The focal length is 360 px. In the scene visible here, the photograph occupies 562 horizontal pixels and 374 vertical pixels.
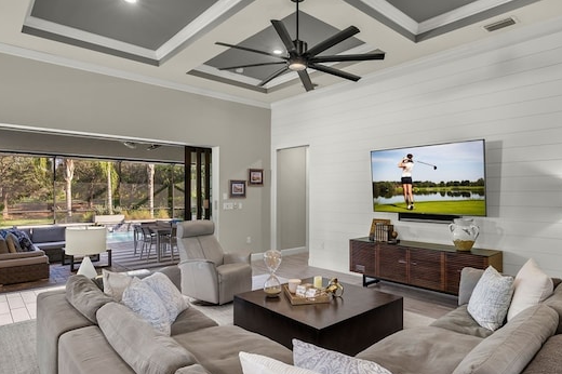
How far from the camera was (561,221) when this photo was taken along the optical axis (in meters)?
3.66

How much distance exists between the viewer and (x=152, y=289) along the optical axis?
100 inches

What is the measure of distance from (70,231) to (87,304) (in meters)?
1.33

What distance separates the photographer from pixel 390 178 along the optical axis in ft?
16.8

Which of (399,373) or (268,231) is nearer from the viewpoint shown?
(399,373)

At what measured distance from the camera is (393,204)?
5091mm

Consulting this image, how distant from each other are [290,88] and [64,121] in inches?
136

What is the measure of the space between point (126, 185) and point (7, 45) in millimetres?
6429

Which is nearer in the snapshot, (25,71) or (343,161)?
(25,71)

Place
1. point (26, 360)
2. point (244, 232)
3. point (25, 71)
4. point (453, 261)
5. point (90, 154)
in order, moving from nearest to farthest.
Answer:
point (26, 360) → point (453, 261) → point (25, 71) → point (244, 232) → point (90, 154)

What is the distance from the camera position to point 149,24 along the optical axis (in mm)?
4439

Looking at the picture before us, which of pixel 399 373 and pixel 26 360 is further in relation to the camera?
pixel 26 360

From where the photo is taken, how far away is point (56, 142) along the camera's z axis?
867 cm

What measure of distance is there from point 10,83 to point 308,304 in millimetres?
4653

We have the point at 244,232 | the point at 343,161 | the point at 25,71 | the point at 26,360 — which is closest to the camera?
the point at 26,360

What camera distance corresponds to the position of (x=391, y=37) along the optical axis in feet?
13.8

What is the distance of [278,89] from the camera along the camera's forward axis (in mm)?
6445

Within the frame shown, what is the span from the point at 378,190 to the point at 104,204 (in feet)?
27.1

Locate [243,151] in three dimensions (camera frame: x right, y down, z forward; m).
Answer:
(-0.71, -0.68, 7.06)

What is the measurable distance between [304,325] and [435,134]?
133 inches

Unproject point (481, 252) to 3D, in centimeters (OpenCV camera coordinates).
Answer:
(228, 74, 398)

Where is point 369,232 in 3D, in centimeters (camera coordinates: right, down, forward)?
(138, 72, 556)

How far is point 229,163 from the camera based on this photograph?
687cm
